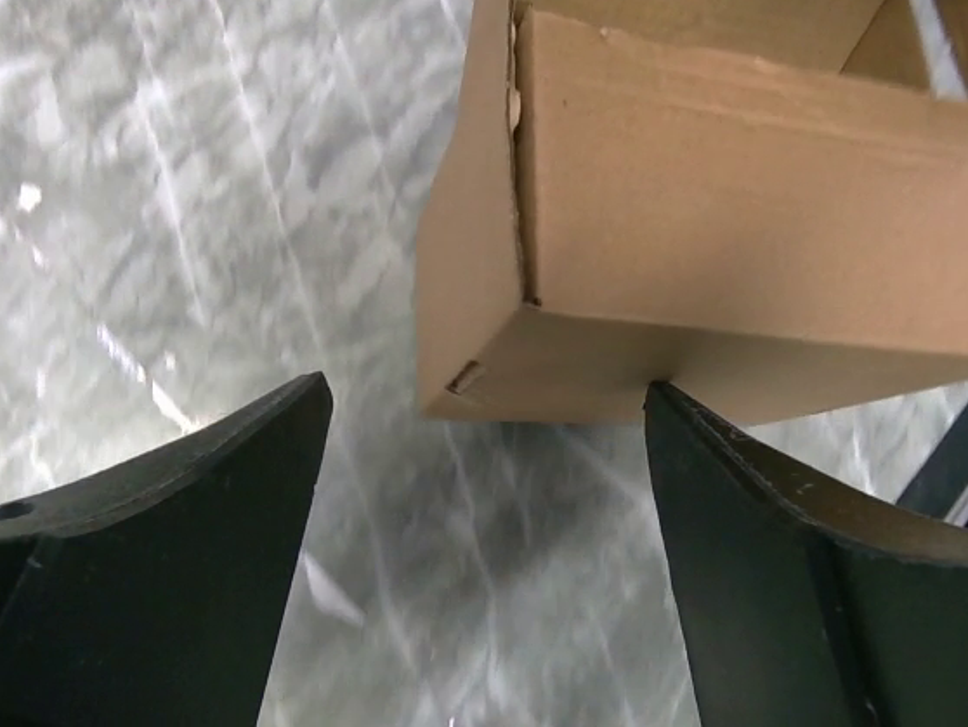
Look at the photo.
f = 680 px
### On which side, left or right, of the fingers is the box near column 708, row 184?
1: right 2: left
1: right

